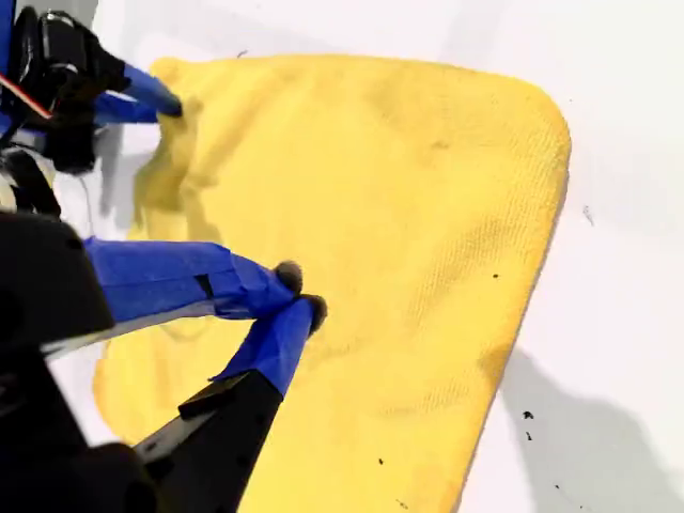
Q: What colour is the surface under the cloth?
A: White
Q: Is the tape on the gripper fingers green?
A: No, it's blue.
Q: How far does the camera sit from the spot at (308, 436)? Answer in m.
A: 0.278 meters.
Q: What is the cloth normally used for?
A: It is normally used for wiping or drying things.
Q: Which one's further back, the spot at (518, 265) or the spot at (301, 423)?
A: The spot at (301, 423).
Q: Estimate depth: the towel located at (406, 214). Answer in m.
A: 0.242 meters.
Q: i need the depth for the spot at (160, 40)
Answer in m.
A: 0.430 meters.
